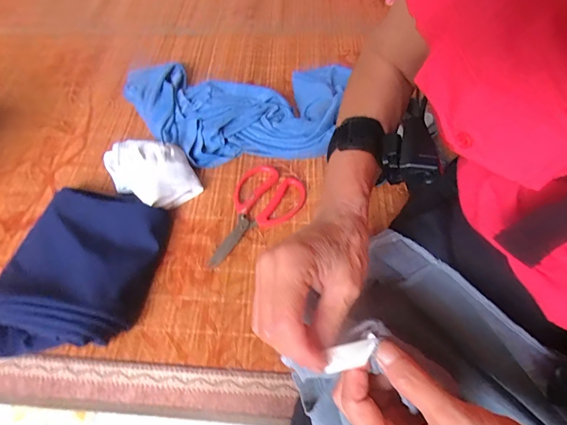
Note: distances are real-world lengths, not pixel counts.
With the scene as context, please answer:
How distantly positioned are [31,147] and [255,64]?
45.1 cm

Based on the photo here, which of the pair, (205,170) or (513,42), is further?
(205,170)

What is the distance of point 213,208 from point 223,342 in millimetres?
197

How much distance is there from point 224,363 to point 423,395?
27.5 cm

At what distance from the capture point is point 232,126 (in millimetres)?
602

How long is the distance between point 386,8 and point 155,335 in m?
0.854

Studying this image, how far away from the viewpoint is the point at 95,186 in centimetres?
56.2

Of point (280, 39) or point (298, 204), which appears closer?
point (298, 204)

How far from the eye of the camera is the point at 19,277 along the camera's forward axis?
420 millimetres

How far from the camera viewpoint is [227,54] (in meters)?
0.763

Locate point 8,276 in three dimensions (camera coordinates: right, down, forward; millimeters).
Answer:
(-328, 77, 416)

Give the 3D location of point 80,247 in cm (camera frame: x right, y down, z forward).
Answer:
(-26.7, 4.6, 46.3)

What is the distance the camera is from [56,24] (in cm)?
82.4

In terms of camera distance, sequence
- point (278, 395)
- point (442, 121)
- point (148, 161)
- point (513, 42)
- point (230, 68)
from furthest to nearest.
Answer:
1. point (230, 68)
2. point (148, 161)
3. point (278, 395)
4. point (442, 121)
5. point (513, 42)

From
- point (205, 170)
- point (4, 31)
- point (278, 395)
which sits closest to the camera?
point (278, 395)

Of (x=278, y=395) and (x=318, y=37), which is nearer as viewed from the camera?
(x=278, y=395)

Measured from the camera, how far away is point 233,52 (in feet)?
2.509

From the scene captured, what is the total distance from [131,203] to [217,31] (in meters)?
0.508

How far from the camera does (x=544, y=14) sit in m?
0.205

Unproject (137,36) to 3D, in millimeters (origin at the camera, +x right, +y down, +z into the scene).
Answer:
(-330, -399, 802)

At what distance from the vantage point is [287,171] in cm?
58.9

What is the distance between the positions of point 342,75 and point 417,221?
0.383 metres

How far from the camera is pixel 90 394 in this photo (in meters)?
0.397
